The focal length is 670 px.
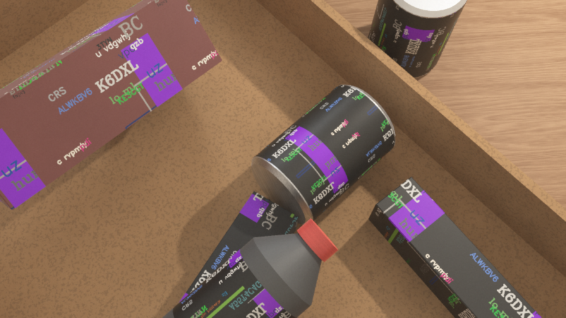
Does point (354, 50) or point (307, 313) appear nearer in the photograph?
point (307, 313)

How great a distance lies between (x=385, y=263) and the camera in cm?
58.4

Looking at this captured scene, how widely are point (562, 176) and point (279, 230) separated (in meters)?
0.28

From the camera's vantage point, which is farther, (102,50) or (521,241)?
(521,241)

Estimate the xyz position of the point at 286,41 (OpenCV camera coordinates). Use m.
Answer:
(0.003, -0.117, 0.670)

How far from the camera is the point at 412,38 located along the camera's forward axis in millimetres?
595

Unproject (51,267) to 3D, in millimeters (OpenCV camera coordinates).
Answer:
(-197, 93, 571)

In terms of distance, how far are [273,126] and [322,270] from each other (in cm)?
14.5

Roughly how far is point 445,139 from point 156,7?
26.9cm

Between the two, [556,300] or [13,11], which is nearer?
[556,300]

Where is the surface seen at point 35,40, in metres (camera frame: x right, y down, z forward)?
(-0.244, -0.116, 0.660)

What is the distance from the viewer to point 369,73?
610mm

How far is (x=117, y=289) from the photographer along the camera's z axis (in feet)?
1.86

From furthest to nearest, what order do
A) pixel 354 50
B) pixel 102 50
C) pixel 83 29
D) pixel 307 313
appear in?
pixel 83 29 > pixel 354 50 > pixel 307 313 > pixel 102 50

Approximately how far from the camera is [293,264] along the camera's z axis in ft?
1.50

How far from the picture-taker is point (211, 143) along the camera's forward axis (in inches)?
24.53

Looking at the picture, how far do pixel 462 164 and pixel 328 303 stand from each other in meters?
0.17

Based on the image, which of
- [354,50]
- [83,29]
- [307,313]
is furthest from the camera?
[83,29]

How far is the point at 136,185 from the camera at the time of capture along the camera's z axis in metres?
0.60

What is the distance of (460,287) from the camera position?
537mm

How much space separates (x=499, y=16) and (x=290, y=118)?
0.822ft

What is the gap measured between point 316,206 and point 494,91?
0.784ft

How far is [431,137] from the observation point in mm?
602
